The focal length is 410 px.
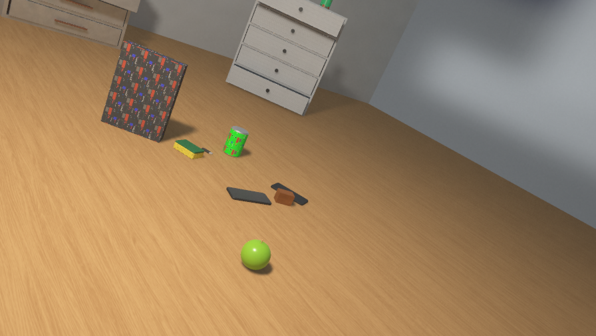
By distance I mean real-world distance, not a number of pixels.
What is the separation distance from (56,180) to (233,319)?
0.562 m

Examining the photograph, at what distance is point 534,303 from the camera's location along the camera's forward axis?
62.96 inches

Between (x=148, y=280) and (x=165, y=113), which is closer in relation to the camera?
(x=148, y=280)

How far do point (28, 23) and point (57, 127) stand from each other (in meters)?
1.332

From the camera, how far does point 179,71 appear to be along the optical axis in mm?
1390

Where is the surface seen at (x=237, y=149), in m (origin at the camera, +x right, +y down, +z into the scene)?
(-0.242, -0.074, 1.650)

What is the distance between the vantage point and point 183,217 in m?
1.090

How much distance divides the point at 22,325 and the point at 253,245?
479mm

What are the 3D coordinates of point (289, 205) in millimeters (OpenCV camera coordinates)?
(-29, 133, 1449)

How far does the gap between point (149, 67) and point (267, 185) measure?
58.0 cm

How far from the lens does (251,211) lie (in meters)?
1.289

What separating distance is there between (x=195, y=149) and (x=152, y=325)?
846 mm

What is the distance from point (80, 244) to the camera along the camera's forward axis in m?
0.830

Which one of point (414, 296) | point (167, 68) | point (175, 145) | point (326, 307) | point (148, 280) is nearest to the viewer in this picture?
point (148, 280)

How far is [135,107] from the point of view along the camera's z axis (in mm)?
1420

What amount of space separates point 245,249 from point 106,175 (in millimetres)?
454

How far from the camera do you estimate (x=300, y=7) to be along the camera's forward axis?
2775mm

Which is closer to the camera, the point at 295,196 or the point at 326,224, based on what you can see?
the point at 326,224

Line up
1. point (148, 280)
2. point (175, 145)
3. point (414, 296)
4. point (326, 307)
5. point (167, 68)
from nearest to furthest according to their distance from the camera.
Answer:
point (148, 280)
point (326, 307)
point (414, 296)
point (167, 68)
point (175, 145)

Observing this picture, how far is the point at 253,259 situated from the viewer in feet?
3.180

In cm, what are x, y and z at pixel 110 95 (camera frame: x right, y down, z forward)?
(-64.0, -24.7, 140.1)

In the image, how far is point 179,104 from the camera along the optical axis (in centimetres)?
201.5
